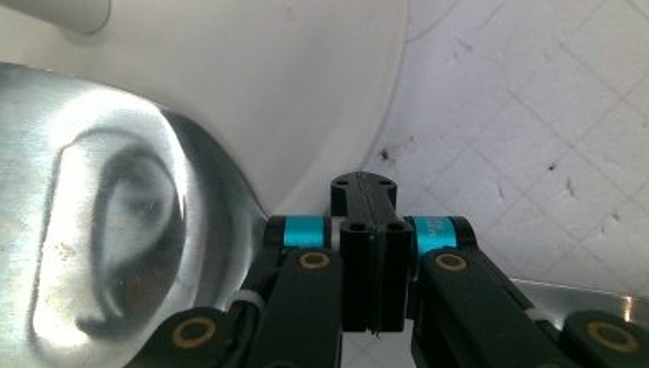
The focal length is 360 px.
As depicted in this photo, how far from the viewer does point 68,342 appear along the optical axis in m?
0.116

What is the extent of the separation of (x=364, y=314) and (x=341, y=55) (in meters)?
0.075

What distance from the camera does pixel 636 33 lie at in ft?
0.341

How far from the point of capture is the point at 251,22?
111 mm

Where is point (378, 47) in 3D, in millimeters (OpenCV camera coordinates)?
(16, -41, 107)

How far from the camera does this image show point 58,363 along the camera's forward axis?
11.7 cm

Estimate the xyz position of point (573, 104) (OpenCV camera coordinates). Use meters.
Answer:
(0.077, -0.024, 0.109)

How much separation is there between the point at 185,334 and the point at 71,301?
0.274 ft

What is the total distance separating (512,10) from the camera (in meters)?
0.108

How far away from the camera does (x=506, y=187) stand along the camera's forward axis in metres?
0.116

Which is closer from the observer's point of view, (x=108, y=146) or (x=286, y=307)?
(x=286, y=307)

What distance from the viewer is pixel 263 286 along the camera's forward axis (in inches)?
2.60

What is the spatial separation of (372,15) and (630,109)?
83mm

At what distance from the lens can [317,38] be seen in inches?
4.30

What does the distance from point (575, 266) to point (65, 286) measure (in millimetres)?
163

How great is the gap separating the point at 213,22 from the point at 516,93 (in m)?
0.097

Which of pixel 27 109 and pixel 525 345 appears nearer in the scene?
pixel 525 345

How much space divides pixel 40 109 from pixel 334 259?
0.099 meters

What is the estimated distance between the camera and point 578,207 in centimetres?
11.4

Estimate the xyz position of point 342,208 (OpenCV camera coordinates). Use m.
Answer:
(0.005, 0.006, 0.089)

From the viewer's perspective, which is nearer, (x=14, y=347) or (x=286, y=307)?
(x=286, y=307)
